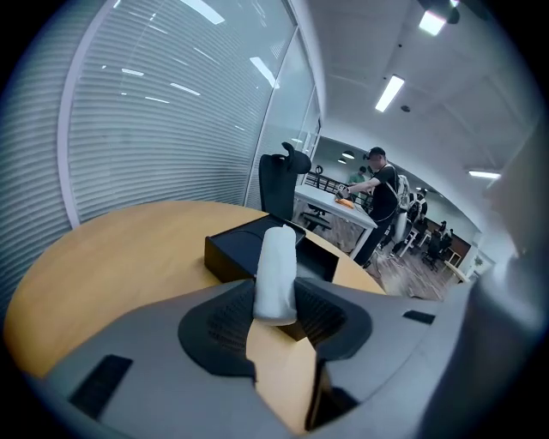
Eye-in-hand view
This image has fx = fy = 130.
**Question:** I'd like to know the width of the small white roll located at (277, 267).
**Answer:** approx. 3.1 cm

**Question:** Where along the depth axis is the small white roll located at (277, 267), counting from the camera?
**Answer:** approx. 10.1 cm

